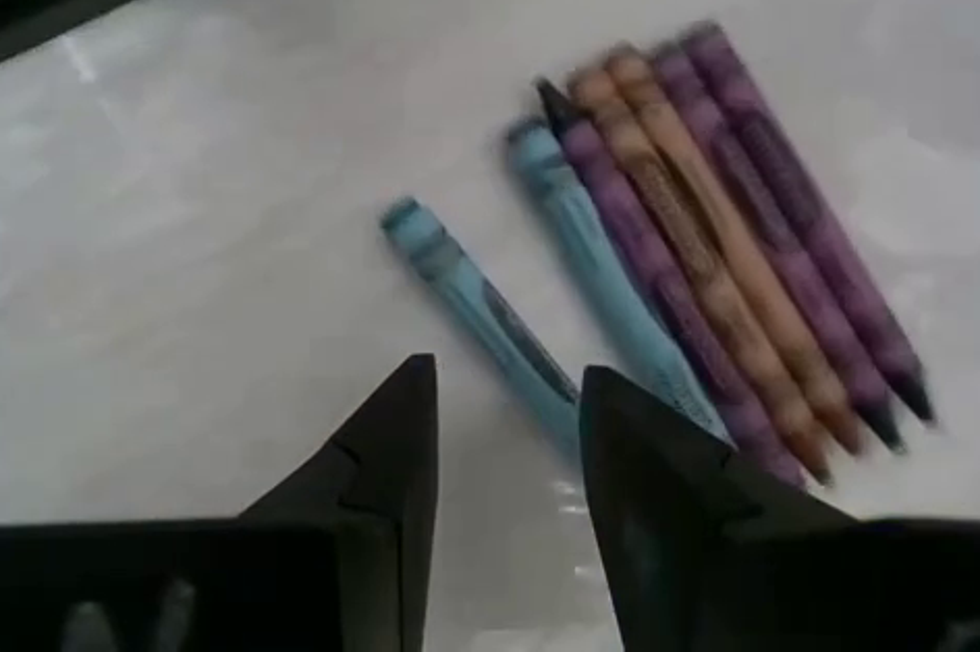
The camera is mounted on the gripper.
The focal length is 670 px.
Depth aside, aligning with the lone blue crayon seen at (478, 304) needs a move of 0.006 m to the left and 0.008 m up.
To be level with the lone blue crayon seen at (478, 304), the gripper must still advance 0.020 m.
